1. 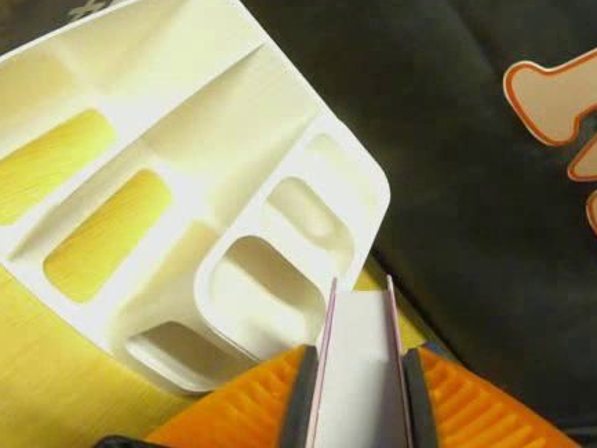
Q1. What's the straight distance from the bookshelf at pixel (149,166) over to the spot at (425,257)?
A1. 0.393 m.

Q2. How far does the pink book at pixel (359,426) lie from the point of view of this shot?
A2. 0.113 m.

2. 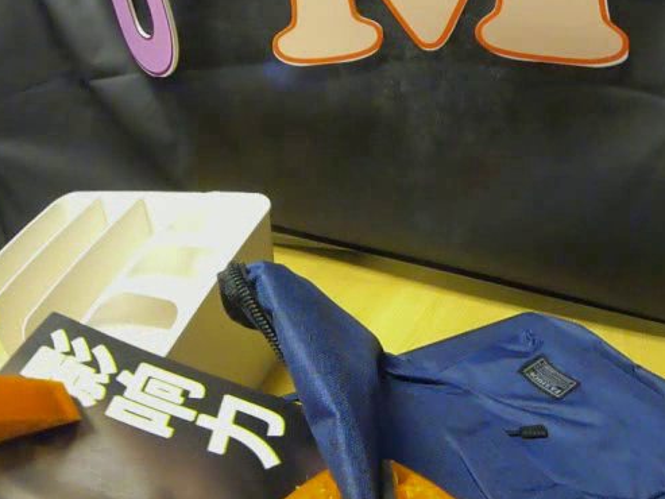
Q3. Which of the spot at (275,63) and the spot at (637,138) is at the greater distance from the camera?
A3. The spot at (275,63).

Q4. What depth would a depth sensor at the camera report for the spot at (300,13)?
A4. 0.414 m.

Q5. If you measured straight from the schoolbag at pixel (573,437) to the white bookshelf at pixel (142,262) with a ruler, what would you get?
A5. 0.402 m.

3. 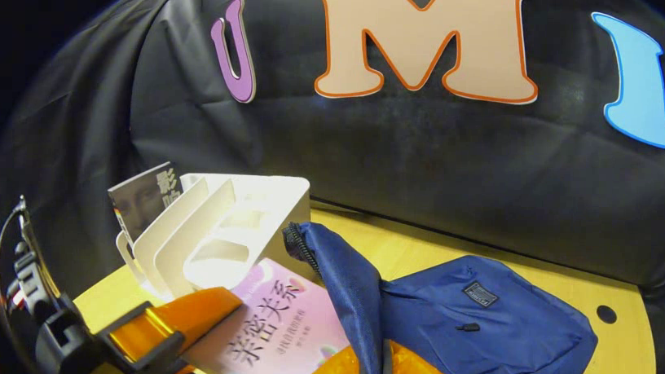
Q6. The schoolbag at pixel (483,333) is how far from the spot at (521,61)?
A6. 0.433 m.

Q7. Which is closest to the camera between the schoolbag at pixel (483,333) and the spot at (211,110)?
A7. The schoolbag at pixel (483,333).

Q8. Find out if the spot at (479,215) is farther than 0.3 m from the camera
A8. Yes.

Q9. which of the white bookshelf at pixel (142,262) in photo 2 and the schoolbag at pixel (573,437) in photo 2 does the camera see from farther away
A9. The white bookshelf.

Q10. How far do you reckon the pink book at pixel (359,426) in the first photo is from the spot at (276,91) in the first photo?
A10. 0.315 m.

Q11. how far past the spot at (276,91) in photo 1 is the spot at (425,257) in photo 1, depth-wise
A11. 0.239 m.

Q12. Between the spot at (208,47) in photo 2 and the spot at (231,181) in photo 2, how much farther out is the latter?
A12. 0.152 m.

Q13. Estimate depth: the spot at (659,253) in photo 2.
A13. 0.389 m.

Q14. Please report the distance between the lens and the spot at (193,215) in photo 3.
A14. 0.402 m.

